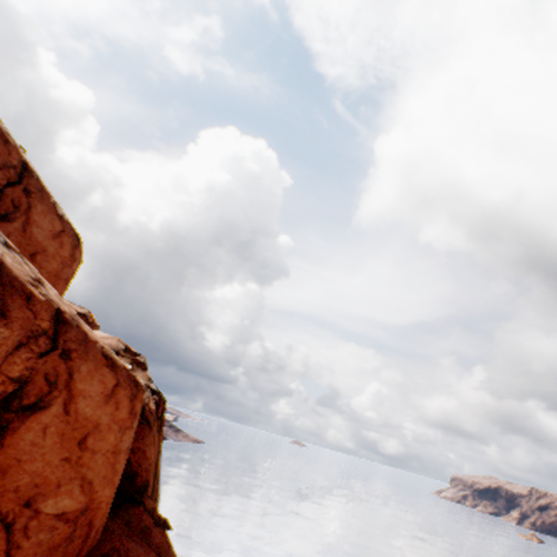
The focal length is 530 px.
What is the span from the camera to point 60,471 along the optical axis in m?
19.8

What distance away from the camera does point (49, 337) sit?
1869 centimetres

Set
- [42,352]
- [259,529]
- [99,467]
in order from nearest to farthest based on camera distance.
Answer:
[42,352] → [99,467] → [259,529]

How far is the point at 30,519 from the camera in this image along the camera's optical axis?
18468 mm

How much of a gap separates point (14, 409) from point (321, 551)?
5118 centimetres

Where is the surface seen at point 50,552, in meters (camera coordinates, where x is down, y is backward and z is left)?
(10.30, -19.40, 8.37)

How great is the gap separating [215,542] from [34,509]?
123 ft

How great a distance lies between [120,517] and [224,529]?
32832 mm

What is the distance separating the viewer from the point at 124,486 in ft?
97.1

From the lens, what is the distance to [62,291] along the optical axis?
119 ft

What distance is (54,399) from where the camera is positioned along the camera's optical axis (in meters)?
19.7

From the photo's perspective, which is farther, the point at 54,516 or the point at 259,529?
the point at 259,529

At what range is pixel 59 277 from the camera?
3584 centimetres

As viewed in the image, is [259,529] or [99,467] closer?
[99,467]

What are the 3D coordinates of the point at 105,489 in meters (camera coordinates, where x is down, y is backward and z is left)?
(8.92, -21.91, 7.08)

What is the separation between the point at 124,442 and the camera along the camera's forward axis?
23.6 metres

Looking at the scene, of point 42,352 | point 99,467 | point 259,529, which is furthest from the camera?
point 259,529

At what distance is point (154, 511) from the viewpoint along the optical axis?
1224 inches

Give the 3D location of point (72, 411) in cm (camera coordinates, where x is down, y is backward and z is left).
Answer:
(518, -2042, 762)

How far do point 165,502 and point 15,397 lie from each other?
52177 millimetres

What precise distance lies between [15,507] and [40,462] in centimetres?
164

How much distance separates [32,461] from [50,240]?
1906cm
